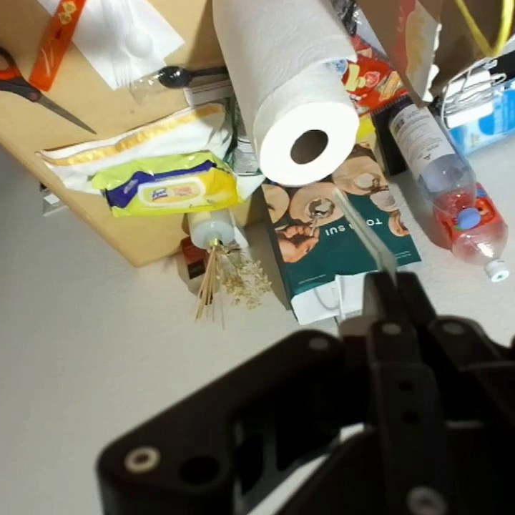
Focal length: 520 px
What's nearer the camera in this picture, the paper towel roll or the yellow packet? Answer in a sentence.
Checking the paper towel roll against the yellow packet, the one with less depth is the paper towel roll.
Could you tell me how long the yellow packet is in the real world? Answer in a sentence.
The actual length of the yellow packet is close to 20.6 centimeters.
